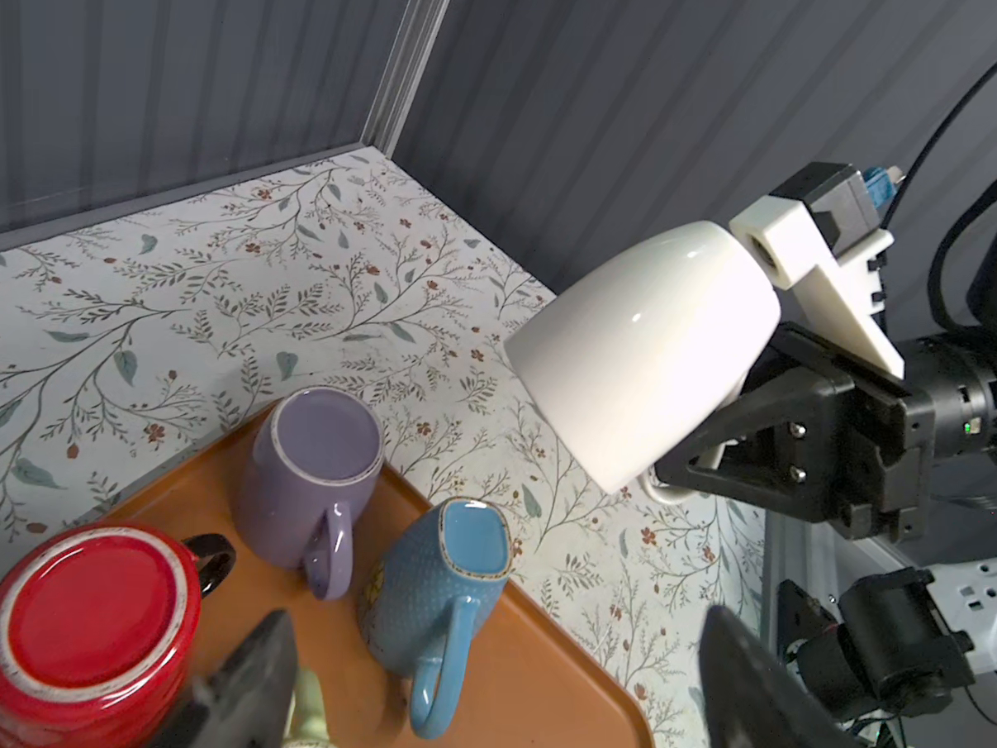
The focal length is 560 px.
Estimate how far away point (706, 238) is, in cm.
22.6
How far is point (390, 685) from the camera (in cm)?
35.9
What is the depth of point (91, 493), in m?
0.355
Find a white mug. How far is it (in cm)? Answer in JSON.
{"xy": [639, 350], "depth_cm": 21.4}
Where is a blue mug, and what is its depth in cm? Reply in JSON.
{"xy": [440, 581], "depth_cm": 32.1}
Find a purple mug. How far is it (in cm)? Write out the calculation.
Pixel: (307, 478)
Edges: (243, 471), (367, 504)
Size in the image = sqrt((367 - 243)^2 + (504 - 471)^2) = 128 px
Physical size: about 8.2 cm
Depth = focal length * physical size / size in the image = 560 * 8.2 / 128 = 35.9 cm
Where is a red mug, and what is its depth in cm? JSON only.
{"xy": [89, 623], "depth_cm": 24.2}
